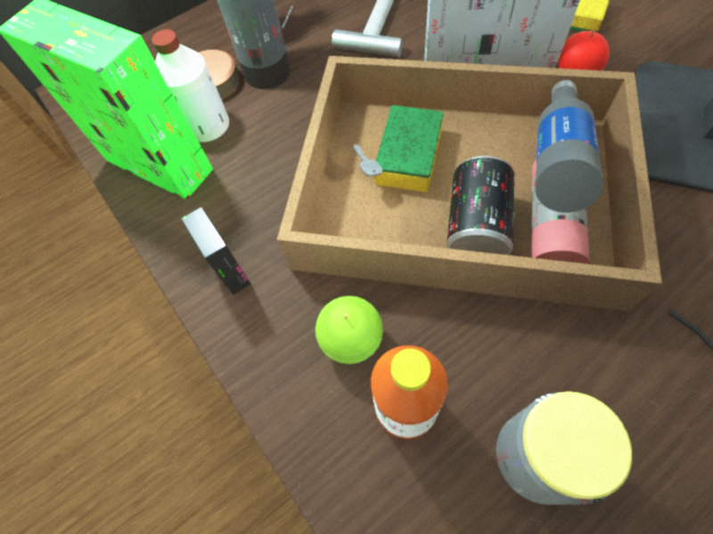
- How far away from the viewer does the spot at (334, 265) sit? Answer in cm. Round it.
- 56 cm.
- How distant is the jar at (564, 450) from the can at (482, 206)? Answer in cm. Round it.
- 26 cm.
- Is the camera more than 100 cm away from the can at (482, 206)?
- No.
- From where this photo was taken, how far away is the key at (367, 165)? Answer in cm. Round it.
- 60 cm.
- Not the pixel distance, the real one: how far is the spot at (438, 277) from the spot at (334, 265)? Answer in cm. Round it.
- 12 cm.
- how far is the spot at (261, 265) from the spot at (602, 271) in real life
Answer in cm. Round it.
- 39 cm.
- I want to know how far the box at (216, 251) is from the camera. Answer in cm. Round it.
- 50 cm.
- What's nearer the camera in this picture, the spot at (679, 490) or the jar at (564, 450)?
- The jar at (564, 450).
